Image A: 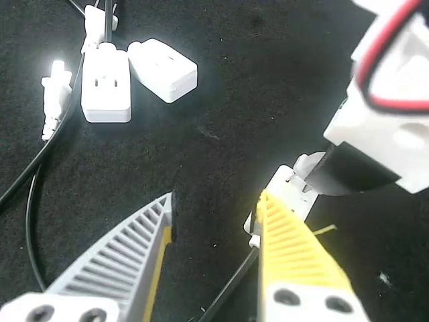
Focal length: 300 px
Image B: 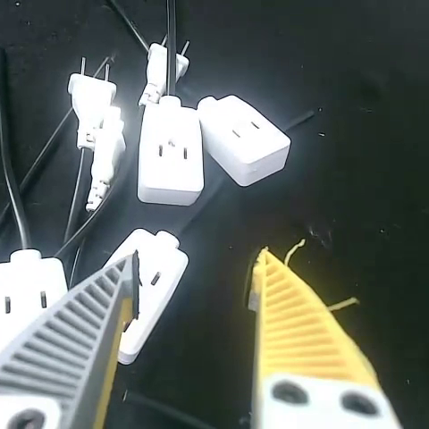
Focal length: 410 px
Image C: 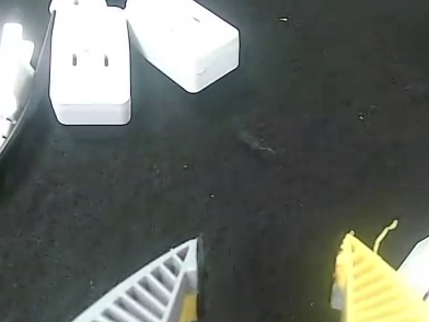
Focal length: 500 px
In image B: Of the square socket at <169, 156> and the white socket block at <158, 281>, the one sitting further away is the square socket.
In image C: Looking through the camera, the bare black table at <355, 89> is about 0.252m away.
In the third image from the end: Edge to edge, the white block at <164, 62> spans 0.036m.
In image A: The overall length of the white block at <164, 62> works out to 0.059m.
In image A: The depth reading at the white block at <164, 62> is 0.221m.
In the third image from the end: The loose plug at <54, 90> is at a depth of 0.202m.
